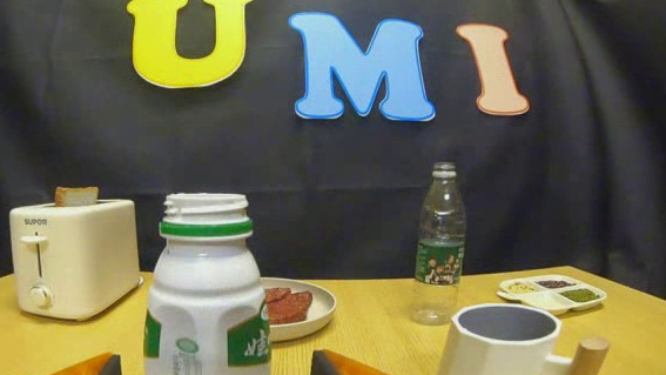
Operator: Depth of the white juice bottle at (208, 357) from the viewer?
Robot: 12.8 cm.
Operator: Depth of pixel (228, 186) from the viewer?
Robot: 80.8 cm.
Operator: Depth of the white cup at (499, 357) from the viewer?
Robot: 17.7 cm.
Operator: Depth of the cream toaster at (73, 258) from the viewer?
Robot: 36.9 cm.
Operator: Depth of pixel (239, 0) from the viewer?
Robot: 83.4 cm.
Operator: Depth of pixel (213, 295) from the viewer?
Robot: 13.3 cm.
